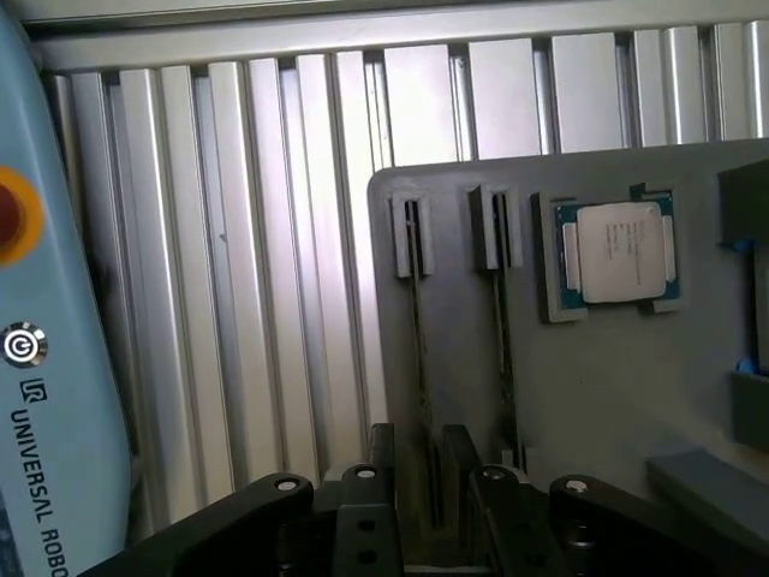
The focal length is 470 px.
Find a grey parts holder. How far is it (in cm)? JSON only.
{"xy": [594, 396], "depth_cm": 21.8}
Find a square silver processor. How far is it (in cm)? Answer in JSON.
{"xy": [618, 247], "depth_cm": 20.3}
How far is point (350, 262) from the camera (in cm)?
22.2
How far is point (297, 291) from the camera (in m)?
0.222
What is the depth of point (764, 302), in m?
0.208
